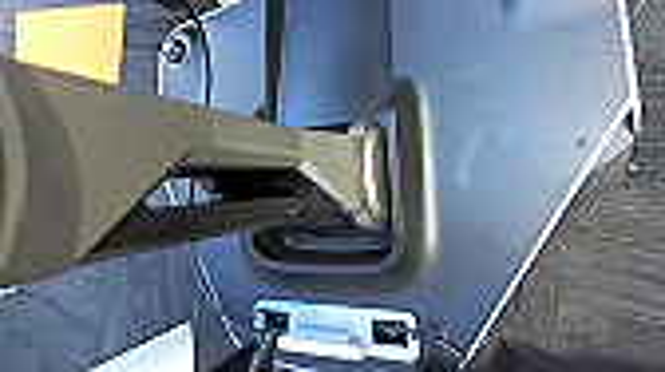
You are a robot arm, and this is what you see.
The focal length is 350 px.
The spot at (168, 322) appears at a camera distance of 37.6 in.
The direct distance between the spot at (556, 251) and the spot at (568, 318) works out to 4.3 in.
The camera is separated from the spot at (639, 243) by 20.3 in.
